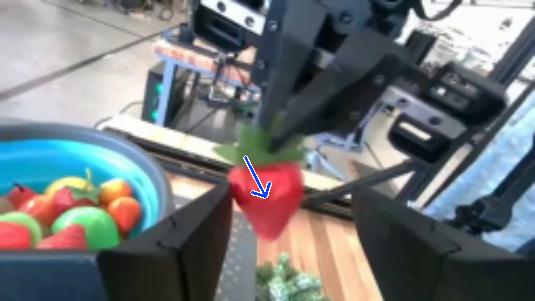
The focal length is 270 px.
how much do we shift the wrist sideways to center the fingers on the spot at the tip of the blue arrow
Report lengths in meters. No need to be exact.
left 0.01
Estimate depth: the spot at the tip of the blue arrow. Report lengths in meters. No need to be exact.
0.10
